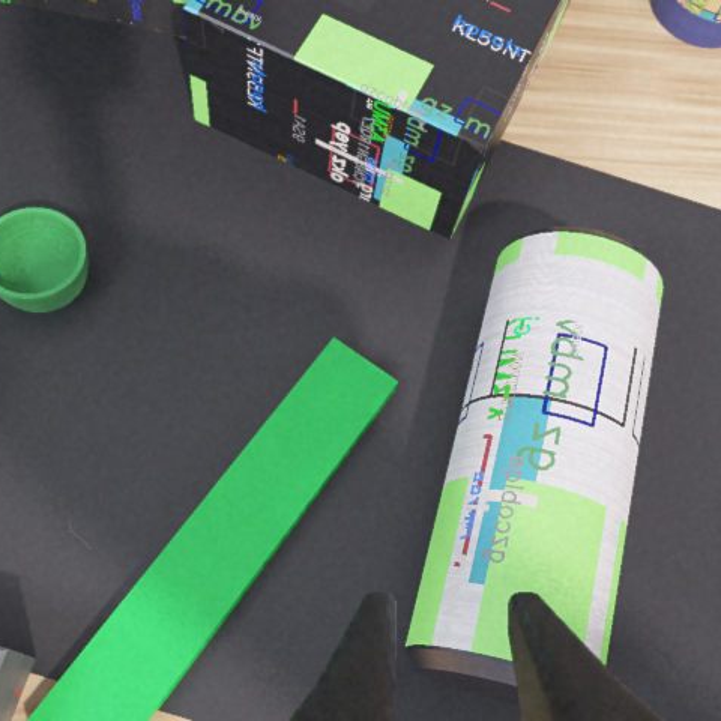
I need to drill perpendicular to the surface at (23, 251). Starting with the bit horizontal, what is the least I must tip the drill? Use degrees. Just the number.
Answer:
90
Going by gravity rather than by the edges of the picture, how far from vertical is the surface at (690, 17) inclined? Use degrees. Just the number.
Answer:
1
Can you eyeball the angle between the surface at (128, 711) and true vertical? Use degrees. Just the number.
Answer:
90
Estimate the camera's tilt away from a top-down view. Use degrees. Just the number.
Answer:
23
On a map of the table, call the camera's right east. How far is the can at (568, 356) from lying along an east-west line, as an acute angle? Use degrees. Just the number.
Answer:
75
